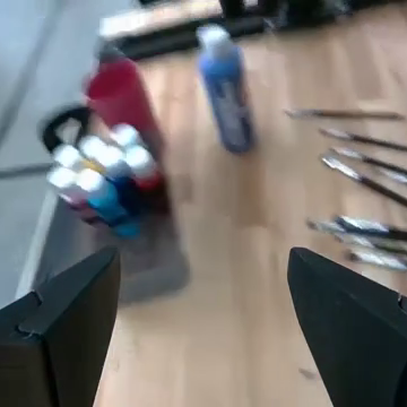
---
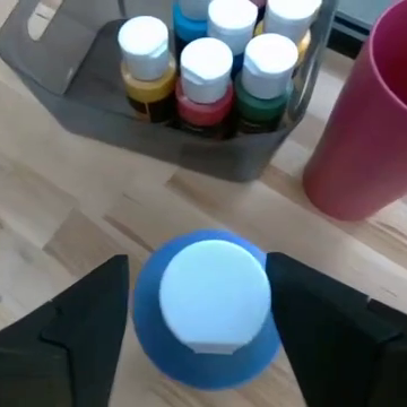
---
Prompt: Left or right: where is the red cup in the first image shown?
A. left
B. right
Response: A. left

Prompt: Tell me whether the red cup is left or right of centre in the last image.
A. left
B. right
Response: B. right

